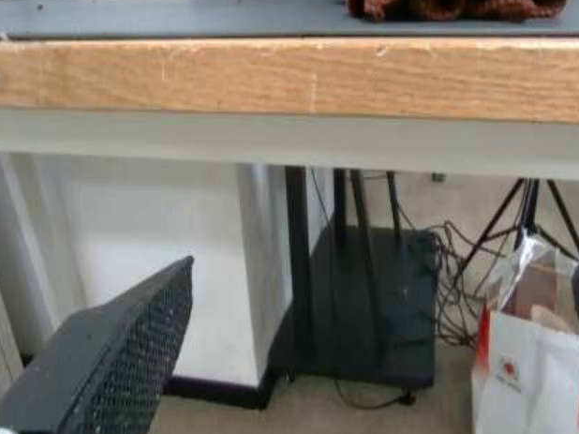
How much distance separates the camera from the spot at pixel column 452, row 97 (centimeters)? A rough figure will do. Return JSON. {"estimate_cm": 17}
How far is the spot at pixel column 441, row 95 from where the picture was taken (centimeters)? A rough figure will do. Return JSON. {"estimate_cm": 18}
Please tell me the depth of the spot at pixel column 458, row 74 as seen from the camera. I need it in centimeters. A rough figure will do. Return JSON. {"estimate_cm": 17}
I'd like to know how much farther the spot at pixel column 416, row 276 is than the spot at pixel column 556, row 379 from where the camera is. I need it in centimeters. A rough figure will do. Return JSON. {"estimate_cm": 54}
How much further away from here is the spot at pixel column 371, row 403 than the spot at pixel column 37, row 68 (centimeters)? A rough figure will do. Return JSON. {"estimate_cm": 91}
Q: distance between the spot at pixel column 458, row 74 and the spot at pixel column 416, row 276 (centimeters)? A rough figure will do. Return JSON. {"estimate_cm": 126}
What is the true 3D distance from the spot at pixel column 452, row 97 to the spot at pixel column 556, row 379 (centimeters)? A rough figure will do. Return JSON. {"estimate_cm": 85}
Any idea how far the spot at pixel column 441, row 95 is from the spot at pixel column 371, row 403 (centimeters)? A rough figure will do. Return JSON. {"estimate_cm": 105}
